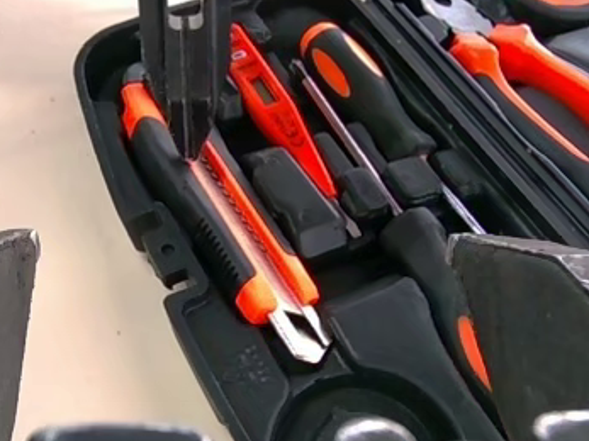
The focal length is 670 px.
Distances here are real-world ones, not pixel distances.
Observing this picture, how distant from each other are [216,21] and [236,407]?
12.2 centimetres

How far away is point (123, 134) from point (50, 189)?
3.7 centimetres

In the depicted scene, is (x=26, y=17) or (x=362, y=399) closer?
(x=362, y=399)

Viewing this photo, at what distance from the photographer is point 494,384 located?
9.6cm

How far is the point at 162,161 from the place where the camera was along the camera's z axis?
0.253m

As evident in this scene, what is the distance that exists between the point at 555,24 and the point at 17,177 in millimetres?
249

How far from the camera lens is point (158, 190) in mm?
250

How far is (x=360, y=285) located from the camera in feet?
0.808

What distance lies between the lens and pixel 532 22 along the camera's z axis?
0.332 metres

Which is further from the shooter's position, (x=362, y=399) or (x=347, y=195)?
(x=347, y=195)

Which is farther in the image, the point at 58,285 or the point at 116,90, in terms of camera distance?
the point at 116,90

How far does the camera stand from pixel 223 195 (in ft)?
0.827

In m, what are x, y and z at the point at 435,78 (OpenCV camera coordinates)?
(0.058, -0.059, 0.297)

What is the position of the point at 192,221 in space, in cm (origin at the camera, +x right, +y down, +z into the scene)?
(-3.6, 0.0, 24.0)

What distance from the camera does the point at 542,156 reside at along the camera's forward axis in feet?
0.886

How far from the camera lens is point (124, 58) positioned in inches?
11.56

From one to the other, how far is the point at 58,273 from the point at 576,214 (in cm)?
18.5
